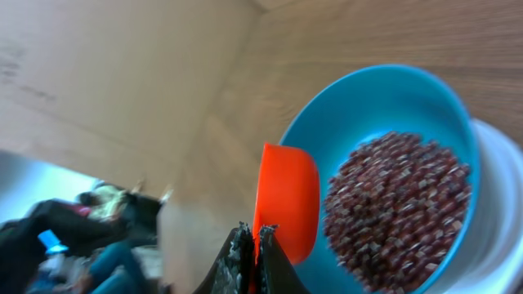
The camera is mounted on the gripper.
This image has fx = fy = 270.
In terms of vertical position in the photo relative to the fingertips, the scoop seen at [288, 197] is further up.
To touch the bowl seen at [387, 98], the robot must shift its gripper 99 mm to the right, 19 mm up and 132 mm forward.
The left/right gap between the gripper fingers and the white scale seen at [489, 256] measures 130 mm to the right.
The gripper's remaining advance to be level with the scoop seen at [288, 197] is 25 mm.
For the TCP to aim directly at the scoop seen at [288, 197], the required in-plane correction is 13 mm to the right and 2 mm up.
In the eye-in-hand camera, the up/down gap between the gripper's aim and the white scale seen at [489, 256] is 48 mm down.
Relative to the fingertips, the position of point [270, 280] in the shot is lower.
